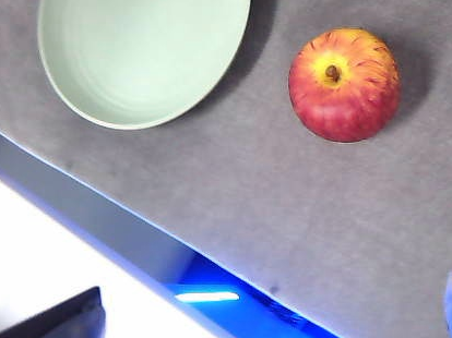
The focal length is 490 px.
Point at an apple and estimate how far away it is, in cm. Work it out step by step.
Position in the image: (343, 83)
Endpoints: (344, 27), (344, 142)
Apparent size = 142 - 27 = 115 px
Physical size ≈ 7.1 cm
Depth = focal length * physical size / apparent size = 490 * 7.1 / 115 = 30.3 cm
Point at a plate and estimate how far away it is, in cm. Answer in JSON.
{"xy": [143, 27], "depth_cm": 42.0}
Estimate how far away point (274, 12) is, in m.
0.389
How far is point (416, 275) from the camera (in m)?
0.344
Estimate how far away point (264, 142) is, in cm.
38.5
